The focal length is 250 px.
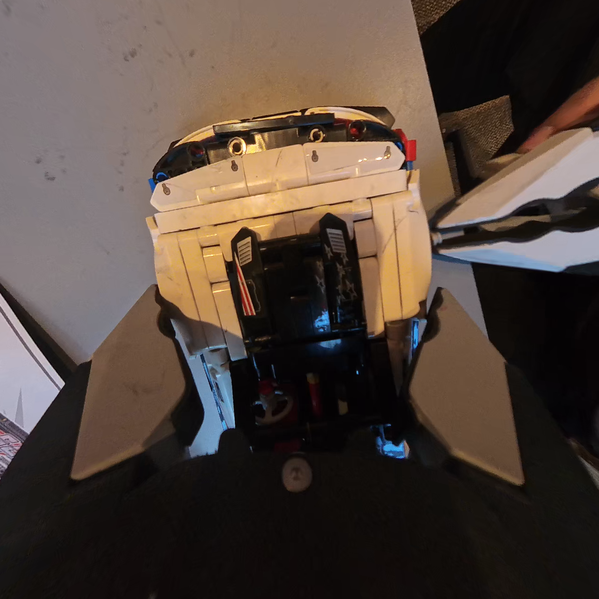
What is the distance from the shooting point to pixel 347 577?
38 mm

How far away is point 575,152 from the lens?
0.344 ft

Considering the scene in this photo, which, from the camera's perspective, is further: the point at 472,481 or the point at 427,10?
the point at 427,10

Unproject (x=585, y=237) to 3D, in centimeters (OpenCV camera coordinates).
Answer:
(13.6, -3.0, 11.9)

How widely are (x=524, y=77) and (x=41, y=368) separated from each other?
44.8cm

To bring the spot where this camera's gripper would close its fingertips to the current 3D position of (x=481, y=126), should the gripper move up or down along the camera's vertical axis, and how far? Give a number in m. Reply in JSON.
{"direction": "up", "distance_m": 0.500}

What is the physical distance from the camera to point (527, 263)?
0.425 ft

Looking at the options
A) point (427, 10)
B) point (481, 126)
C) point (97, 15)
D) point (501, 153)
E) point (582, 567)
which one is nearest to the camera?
point (582, 567)

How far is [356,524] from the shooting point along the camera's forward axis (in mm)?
43

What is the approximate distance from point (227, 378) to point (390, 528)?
9.8 cm

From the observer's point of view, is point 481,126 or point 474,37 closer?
point 474,37

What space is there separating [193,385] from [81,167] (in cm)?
15.0

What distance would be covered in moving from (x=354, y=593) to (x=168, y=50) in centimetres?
20.3

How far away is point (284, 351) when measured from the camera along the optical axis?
113mm

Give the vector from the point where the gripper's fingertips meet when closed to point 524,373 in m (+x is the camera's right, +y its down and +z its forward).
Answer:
(0.259, 0.100, 0.137)

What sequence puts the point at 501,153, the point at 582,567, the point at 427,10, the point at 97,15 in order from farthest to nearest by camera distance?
the point at 427,10
the point at 501,153
the point at 97,15
the point at 582,567

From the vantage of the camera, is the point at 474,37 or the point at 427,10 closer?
the point at 474,37

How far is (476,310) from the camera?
0.559ft

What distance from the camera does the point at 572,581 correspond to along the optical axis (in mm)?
41

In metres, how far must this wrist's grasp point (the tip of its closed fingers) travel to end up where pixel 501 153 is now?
0.241

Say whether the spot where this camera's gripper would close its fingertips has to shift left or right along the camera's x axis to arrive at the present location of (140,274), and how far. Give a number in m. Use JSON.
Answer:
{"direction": "left", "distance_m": 0.100}

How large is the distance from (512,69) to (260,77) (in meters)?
0.254

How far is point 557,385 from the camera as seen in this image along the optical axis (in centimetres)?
27.3

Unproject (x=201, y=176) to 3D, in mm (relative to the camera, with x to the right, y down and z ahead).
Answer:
(-39, -49, 100)

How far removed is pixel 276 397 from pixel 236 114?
148 mm

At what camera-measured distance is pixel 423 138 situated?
13.9 cm

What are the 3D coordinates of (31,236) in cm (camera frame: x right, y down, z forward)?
(-16.0, -3.8, 15.1)
